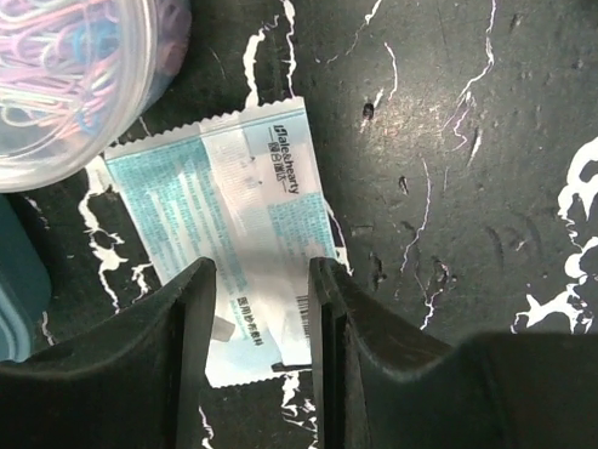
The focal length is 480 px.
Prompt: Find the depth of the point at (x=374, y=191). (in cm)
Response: About 14.7 centimeters.

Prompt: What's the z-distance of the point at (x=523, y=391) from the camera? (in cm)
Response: About 3.2 centimeters.

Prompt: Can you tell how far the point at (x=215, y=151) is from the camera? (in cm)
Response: About 13.8 centimeters.

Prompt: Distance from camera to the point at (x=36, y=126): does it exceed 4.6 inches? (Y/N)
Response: N.

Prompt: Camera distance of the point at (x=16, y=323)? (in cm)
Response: About 13.6 centimeters.

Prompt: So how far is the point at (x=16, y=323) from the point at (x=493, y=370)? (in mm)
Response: About 141 millimeters.

